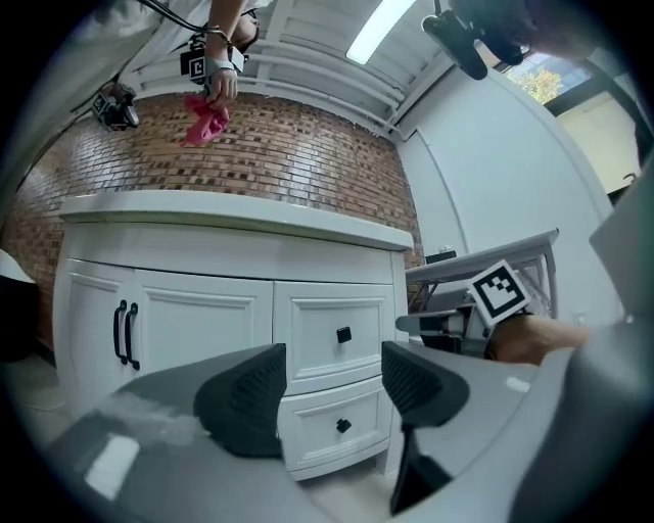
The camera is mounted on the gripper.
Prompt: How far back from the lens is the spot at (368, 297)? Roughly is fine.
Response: 34 centimeters

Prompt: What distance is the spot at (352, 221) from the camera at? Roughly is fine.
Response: 33 centimeters

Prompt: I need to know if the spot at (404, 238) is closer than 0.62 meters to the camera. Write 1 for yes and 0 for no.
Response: 1

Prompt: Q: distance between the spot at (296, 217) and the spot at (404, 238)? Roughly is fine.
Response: 28 centimeters

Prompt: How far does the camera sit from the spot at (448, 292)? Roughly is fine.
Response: 92 centimeters

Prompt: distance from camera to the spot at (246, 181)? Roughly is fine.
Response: 78 centimeters

